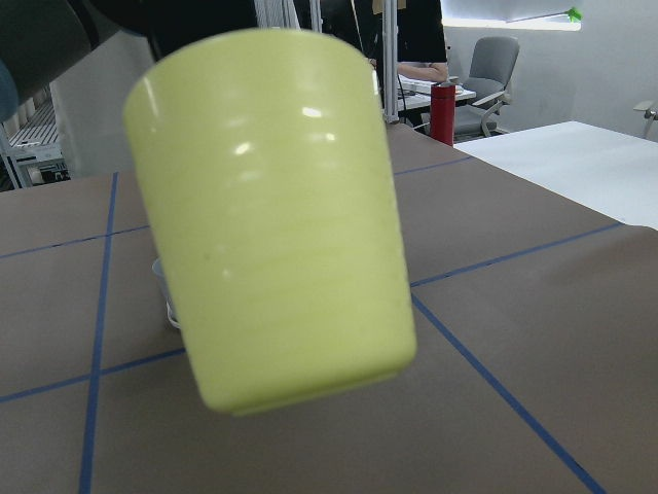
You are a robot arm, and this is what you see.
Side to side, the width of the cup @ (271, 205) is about 7.8 cm.
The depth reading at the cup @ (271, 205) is 13.0 cm.
